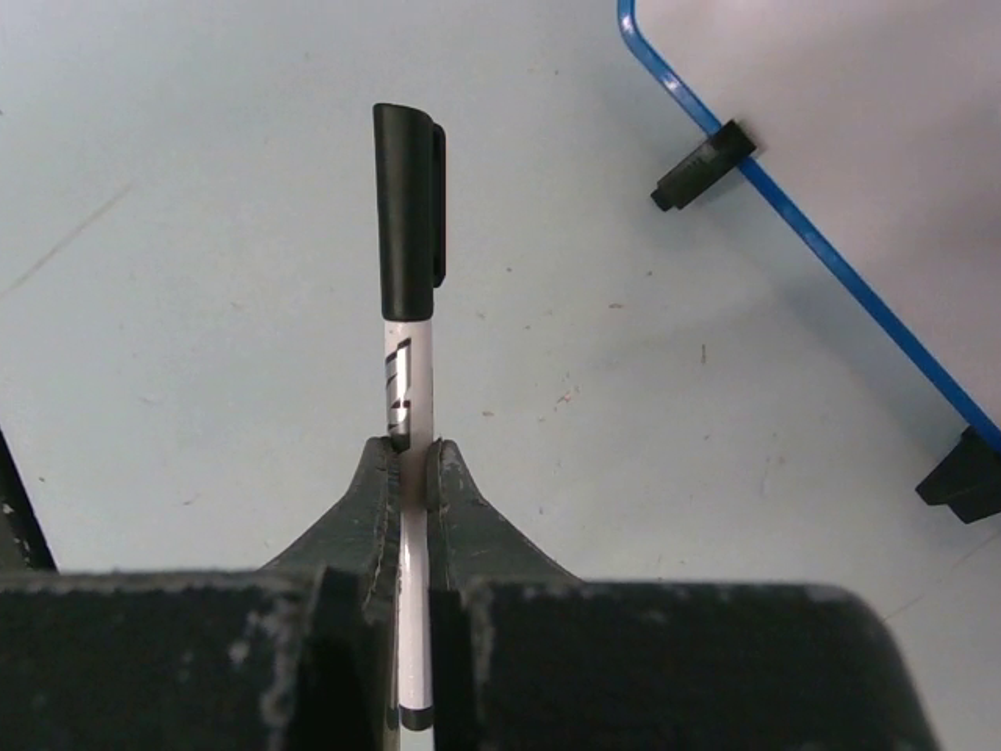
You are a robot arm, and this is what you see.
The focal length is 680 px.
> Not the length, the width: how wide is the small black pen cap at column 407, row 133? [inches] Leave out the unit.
0.5
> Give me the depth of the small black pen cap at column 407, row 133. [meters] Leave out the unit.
0.127
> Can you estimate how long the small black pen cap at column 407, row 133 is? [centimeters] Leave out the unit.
4.0
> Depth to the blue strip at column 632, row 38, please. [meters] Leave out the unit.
0.231
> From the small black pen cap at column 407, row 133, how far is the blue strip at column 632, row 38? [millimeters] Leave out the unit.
147
